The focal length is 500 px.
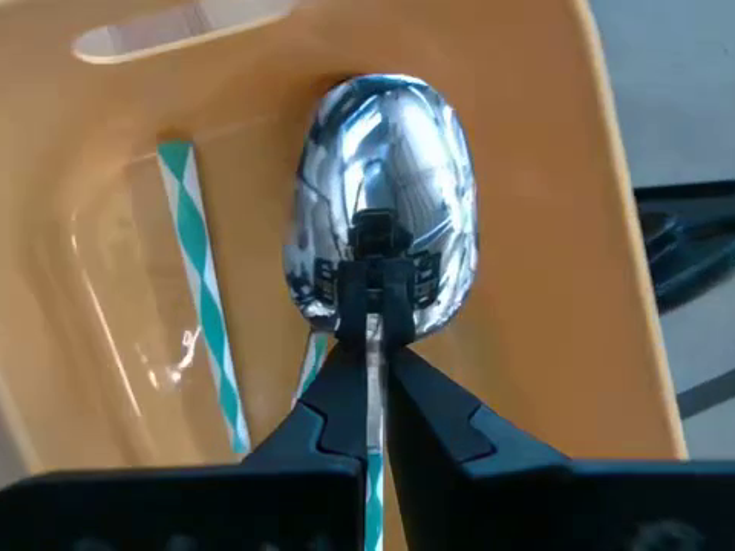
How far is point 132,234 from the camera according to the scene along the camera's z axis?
154mm

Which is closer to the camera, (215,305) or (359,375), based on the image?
(359,375)

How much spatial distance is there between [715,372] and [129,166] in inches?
10.08

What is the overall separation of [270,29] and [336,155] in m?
0.05

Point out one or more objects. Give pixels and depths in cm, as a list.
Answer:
- shiny bowl (372,169): 9.4 cm

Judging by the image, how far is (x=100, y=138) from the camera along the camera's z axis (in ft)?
0.46

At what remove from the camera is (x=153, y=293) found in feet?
0.52

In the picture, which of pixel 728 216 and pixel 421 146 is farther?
pixel 728 216

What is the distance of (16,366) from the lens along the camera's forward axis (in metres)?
0.15

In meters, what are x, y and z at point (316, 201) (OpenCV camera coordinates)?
(-0.010, -0.014, 0.096)

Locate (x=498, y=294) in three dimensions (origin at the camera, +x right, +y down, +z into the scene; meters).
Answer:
(0.038, 0.006, 0.149)

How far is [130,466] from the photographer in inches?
6.34

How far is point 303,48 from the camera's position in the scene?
13.0 centimetres

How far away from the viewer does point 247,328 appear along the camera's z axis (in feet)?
0.54

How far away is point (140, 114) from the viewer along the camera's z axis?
0.460 ft

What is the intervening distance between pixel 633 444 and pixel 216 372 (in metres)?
0.12

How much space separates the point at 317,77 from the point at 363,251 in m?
0.07

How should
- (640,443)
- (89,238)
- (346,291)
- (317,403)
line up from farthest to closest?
1. (89,238)
2. (640,443)
3. (346,291)
4. (317,403)
